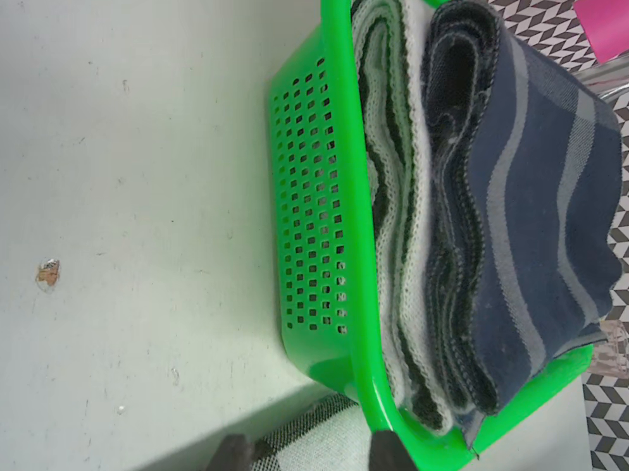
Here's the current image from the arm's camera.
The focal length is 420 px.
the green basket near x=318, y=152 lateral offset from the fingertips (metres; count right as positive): 0.026
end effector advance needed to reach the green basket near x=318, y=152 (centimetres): 14.4
